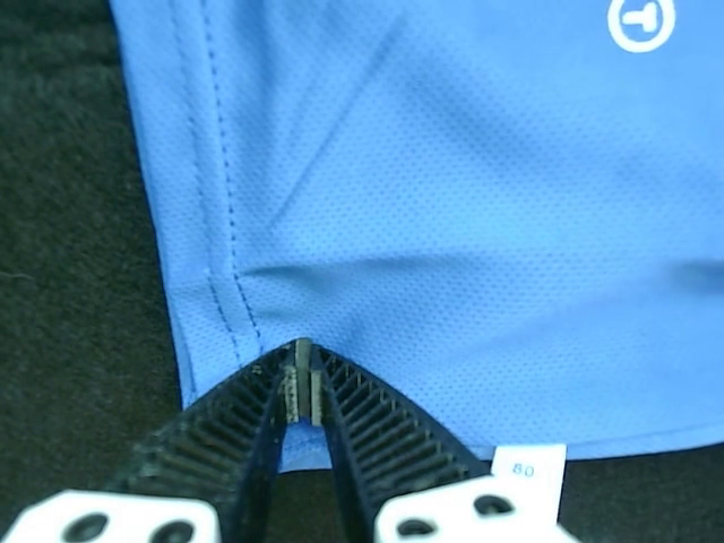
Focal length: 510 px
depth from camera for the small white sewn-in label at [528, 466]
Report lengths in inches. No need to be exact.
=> ~5 in
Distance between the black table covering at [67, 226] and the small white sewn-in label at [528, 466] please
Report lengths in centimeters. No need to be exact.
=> ~13 cm
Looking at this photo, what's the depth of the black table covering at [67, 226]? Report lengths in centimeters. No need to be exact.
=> ~12 cm
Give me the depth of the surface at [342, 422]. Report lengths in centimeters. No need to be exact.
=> ~10 cm
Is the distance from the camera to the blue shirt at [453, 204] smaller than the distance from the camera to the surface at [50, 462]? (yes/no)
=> yes
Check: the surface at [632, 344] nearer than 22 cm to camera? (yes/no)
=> yes
